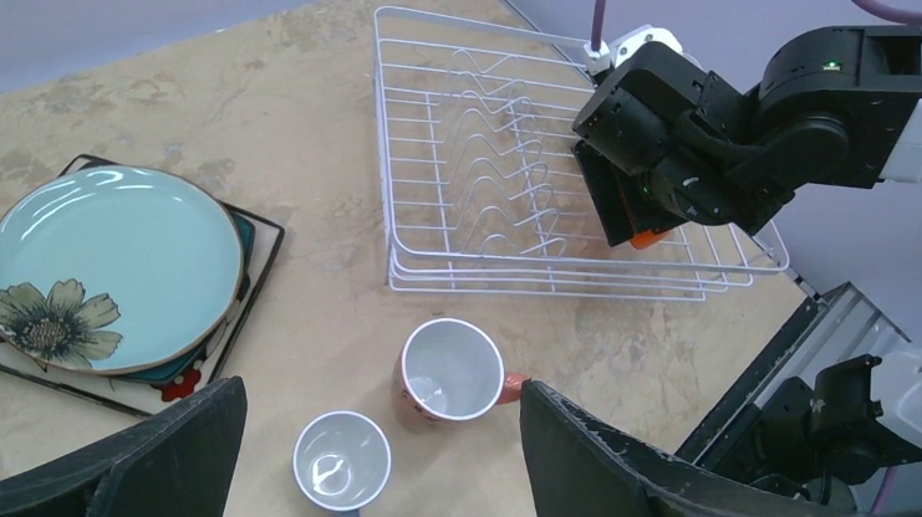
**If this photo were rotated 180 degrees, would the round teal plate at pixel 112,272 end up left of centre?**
no

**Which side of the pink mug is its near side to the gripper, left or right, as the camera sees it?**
left

